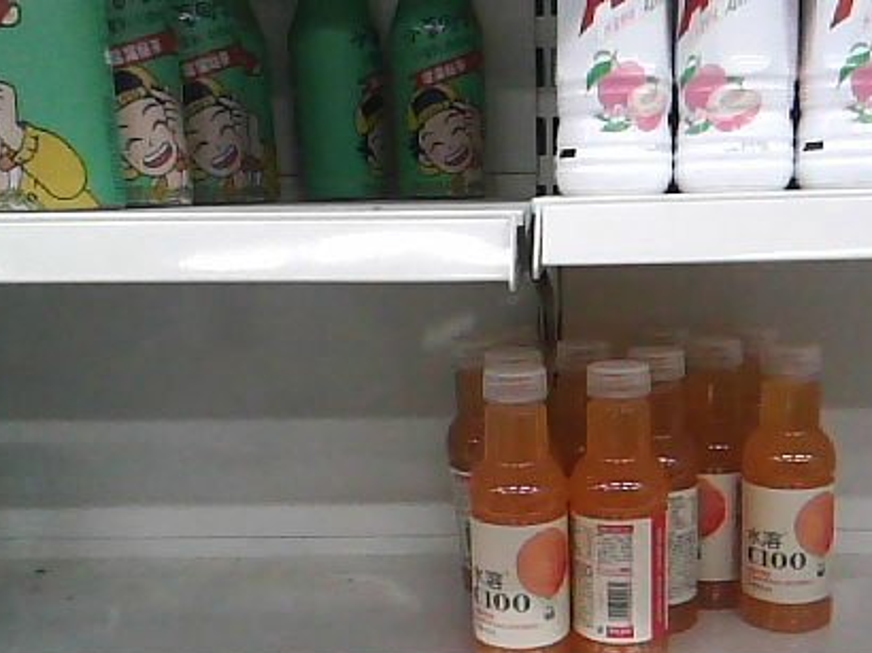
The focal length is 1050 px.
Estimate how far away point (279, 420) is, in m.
0.873
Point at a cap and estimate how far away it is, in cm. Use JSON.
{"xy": [622, 377], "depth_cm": 63.9}
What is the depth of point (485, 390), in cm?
63.7
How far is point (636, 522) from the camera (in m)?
0.643
